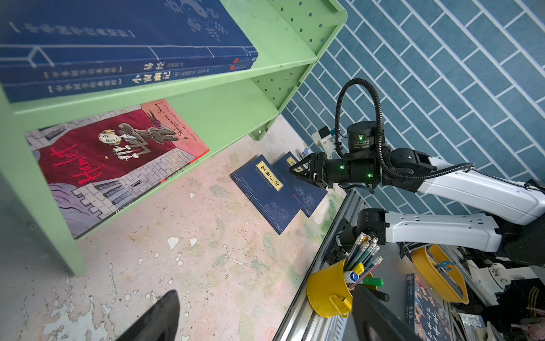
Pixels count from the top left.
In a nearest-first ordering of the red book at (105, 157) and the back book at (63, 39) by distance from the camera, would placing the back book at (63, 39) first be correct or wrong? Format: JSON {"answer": "correct"}
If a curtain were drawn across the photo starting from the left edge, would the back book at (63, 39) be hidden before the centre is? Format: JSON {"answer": "yes"}
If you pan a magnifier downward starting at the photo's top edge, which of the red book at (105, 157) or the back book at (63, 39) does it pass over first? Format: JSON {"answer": "the back book"}
